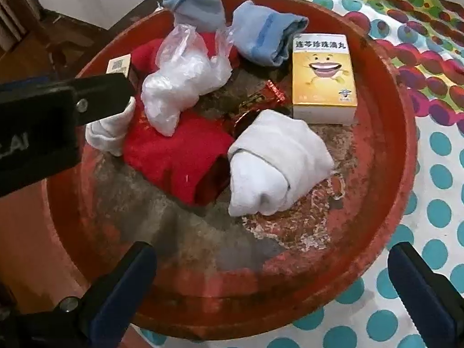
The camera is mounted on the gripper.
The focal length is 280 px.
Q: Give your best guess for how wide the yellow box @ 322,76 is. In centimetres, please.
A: 5.0 centimetres
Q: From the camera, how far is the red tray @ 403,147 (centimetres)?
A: 18.6 centimetres
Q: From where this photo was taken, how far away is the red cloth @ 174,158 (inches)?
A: 7.1 inches
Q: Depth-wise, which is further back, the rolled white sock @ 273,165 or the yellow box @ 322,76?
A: The yellow box
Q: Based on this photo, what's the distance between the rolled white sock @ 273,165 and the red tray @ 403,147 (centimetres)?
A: 9.6 centimetres
